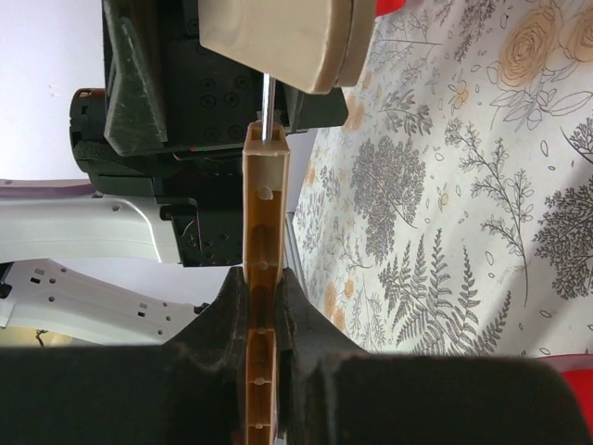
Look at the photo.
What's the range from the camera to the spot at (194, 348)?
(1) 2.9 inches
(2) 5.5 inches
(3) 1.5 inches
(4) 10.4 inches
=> 1
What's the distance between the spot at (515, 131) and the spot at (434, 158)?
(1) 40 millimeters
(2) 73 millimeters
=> 2
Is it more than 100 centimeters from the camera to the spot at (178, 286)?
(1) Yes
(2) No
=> 2
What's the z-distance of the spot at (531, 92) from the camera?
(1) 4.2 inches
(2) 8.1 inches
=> 2
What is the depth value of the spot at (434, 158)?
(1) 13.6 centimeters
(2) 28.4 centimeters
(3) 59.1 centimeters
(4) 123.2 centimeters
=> 2
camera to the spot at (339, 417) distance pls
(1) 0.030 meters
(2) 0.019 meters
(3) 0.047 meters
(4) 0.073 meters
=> 1
